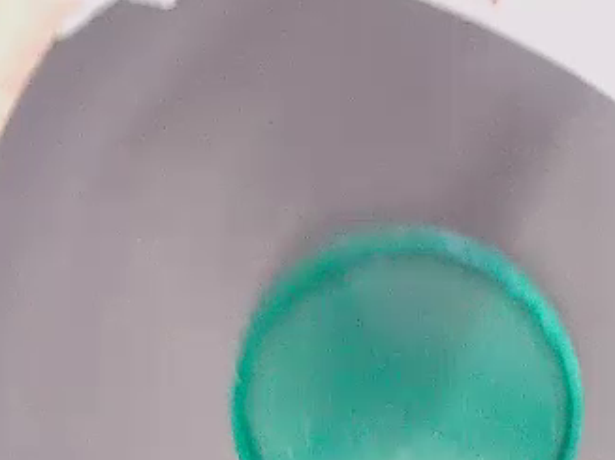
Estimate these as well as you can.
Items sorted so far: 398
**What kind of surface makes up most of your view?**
Most of the view is a smooth, plain grey surface with a curved edge.

**Please report how much more distance separates the camera from the spot at (166, 21) than from the round green disc at pixel (403, 389).**
3.6 cm

**I'm trying to tell which is farther from the camera, the spot at (143, 29) or the spot at (230, 436).**
the spot at (143, 29)

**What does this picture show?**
It shows a blurry close-up of a round, rimmed green object against a grey surface.

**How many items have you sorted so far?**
I have sorted 398 items so far.

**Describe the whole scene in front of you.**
A round green object with a raised, brighter rim sits against a smooth grey surface, and its lower part is cut off by the bottom of the view. The grey surface has a curved outline, with pale areas beyond it at the top corners. The picture is soft and a little blurry.

**How far does the camera sit from the spot at (164, 222)?**
14.1 cm

